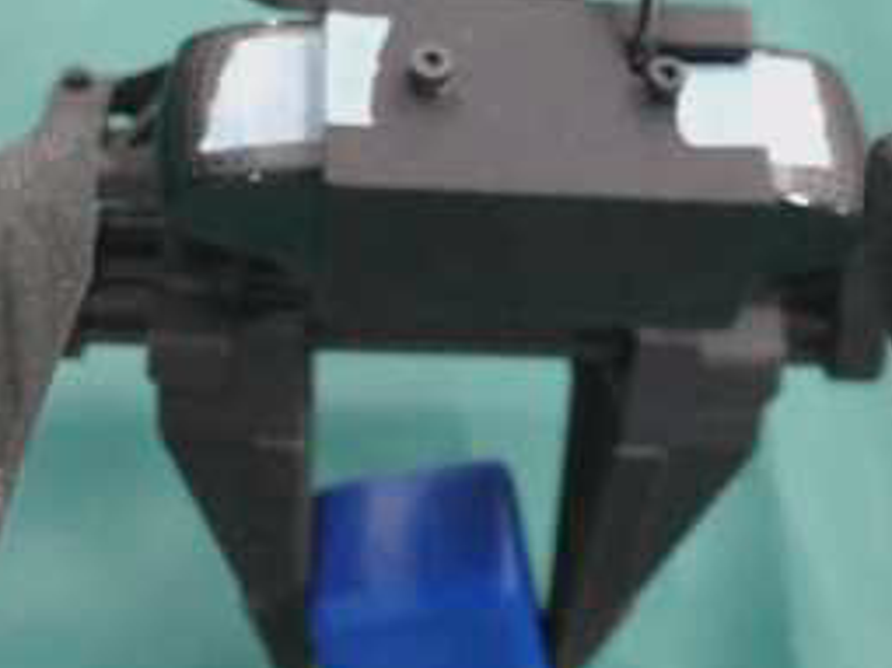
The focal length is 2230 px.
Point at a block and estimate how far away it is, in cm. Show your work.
Position in the image: (432, 617)
Opposite edges: (314, 639), (535, 604)
Size in the image = sqrt((535 - 314)^2 + (639 - 604)^2) = 224 px
Physical size: about 3.5 cm
Depth = focal length * physical size / size in the image = 2230 * 3.5 / 224 = 34.8 cm
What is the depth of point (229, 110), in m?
0.289
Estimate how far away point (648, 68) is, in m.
0.286
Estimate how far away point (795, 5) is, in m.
0.536
